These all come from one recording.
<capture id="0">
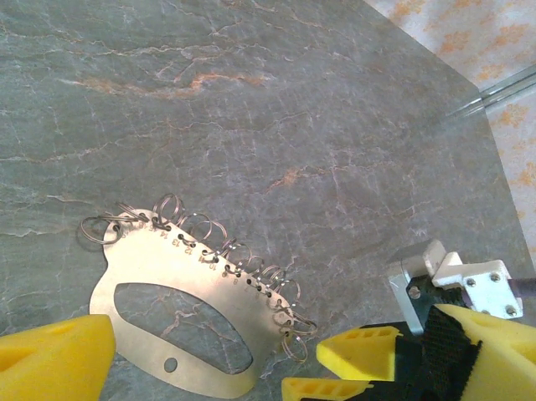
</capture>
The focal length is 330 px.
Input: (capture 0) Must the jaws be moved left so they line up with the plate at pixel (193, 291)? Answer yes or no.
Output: Yes
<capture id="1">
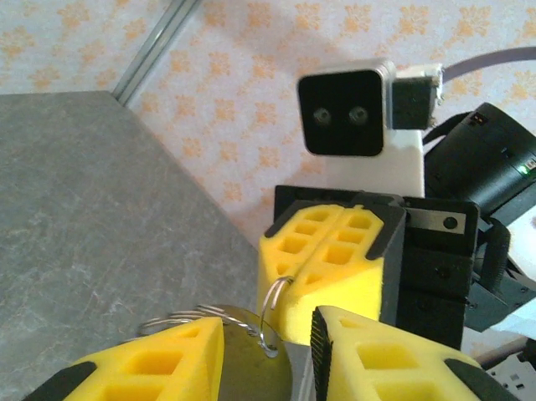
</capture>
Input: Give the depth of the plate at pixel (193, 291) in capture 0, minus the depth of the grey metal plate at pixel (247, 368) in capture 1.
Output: 4.8 inches
